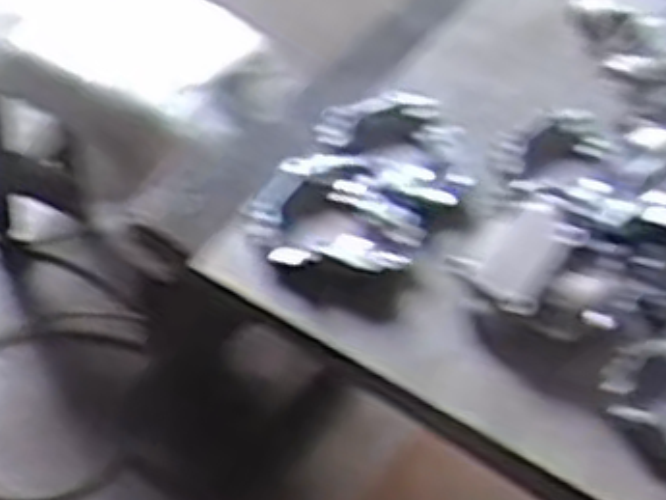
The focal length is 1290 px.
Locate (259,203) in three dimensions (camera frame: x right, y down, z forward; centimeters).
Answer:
(-7.5, -4.7, 132.0)

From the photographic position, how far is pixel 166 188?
1400mm

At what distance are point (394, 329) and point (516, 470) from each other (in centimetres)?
18.2

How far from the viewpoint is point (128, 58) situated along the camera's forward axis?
158.5 centimetres

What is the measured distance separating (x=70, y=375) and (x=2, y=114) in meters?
0.373

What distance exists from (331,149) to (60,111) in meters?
0.433

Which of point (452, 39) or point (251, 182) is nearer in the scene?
point (251, 182)

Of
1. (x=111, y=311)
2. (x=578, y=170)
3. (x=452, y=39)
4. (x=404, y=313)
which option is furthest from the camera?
(x=111, y=311)

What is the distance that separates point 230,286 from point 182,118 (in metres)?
0.353

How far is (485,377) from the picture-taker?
125.0 centimetres

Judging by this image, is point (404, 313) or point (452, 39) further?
point (452, 39)

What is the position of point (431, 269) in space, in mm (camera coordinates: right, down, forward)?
(100, 20, 1306)

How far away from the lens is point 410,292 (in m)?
1.299

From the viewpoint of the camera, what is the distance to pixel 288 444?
1824 millimetres

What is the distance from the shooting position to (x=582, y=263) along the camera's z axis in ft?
4.102

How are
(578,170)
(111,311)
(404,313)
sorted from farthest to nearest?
(111,311)
(578,170)
(404,313)

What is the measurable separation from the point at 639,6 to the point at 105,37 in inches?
27.39

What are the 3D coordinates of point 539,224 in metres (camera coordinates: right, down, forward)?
(0.206, -0.025, 1.287)

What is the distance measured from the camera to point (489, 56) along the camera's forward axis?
5.412 feet

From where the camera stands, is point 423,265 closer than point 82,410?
Yes

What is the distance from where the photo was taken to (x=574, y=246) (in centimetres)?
125.9

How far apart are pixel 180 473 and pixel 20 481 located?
0.221 metres

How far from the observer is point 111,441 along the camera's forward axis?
177.5 cm
